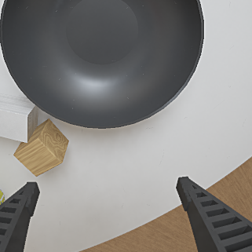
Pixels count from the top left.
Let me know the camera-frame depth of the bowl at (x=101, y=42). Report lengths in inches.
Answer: Approximately 8.2 in.
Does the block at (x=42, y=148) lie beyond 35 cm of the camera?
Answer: No.
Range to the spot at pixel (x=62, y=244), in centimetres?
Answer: Approximately 43.4 cm.
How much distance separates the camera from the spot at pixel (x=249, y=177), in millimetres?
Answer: Approximately 1417 mm.
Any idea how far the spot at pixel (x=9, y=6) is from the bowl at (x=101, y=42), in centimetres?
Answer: Approximately 10.5 cm.
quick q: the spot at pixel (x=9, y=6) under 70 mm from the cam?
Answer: No.
